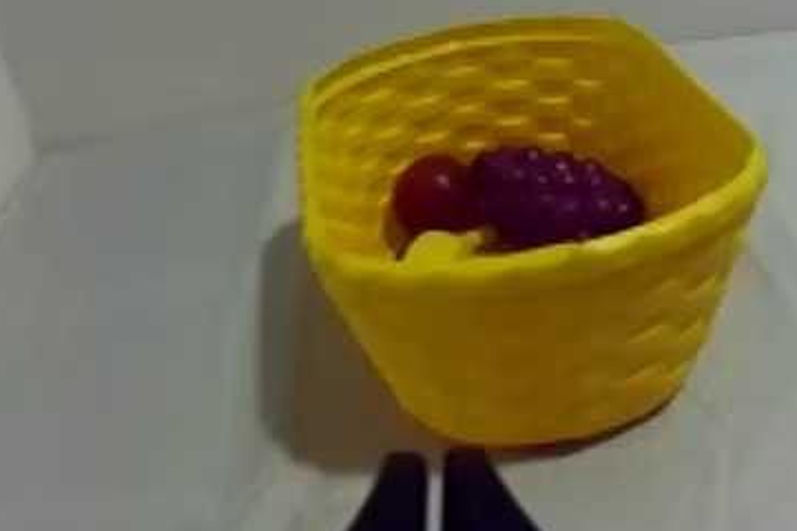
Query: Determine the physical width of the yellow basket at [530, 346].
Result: 16.4cm
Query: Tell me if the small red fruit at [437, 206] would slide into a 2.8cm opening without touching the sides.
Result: No.
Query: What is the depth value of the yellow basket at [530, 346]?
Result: 31.2cm, roughly.
